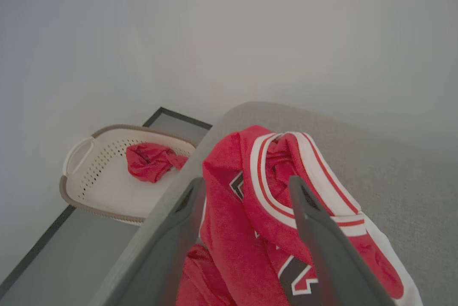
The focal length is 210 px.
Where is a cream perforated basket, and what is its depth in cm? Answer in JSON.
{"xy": [76, 200], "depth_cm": 47.5}
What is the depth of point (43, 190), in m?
0.498
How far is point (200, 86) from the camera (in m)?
0.621
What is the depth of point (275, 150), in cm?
23.6
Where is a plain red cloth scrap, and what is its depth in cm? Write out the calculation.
Location: (151, 160)
Opposite edges: (152, 183), (158, 144)
Apparent size = sqrt((158 - 152)^2 + (183 - 144)^2) = 39 px
True size ≈ 11.4 cm
Depth = focal length * true size / apparent size = 210 * 11.4 / 39 = 61.4 cm
